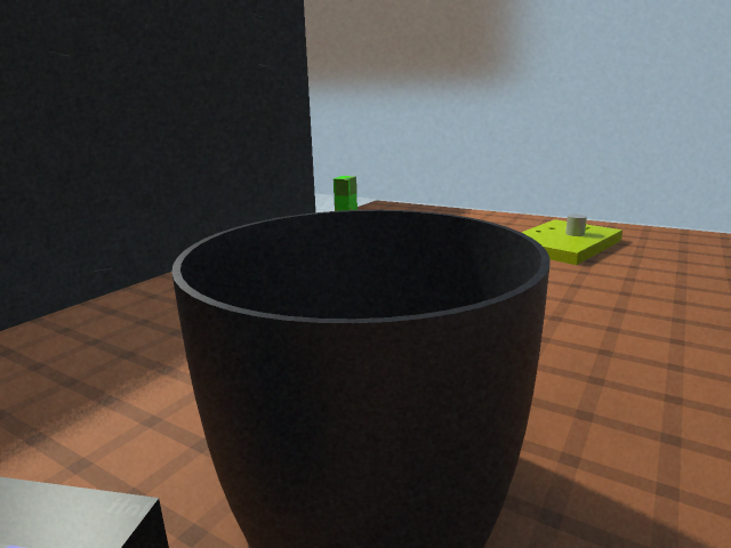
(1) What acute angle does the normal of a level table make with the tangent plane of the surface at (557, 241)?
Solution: ~90°
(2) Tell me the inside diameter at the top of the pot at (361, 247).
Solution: ~16 cm
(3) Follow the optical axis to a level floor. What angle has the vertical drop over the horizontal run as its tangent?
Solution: ~19°
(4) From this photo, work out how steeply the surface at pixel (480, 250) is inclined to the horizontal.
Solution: ~90°
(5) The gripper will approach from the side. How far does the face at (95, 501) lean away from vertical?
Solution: ~90°
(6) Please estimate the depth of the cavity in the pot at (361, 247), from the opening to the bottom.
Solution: ~14 cm
